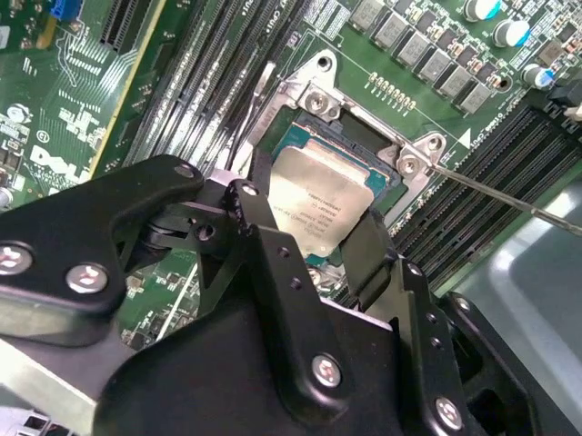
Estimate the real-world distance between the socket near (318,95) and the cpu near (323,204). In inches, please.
About 1.7 in.
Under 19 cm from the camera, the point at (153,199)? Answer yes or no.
Yes.
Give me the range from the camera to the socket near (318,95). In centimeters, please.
About 13.4 cm.
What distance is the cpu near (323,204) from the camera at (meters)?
About 0.145 m.
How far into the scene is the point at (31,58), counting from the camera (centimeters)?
About 13.6 cm.
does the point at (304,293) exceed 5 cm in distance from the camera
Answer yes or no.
Yes.
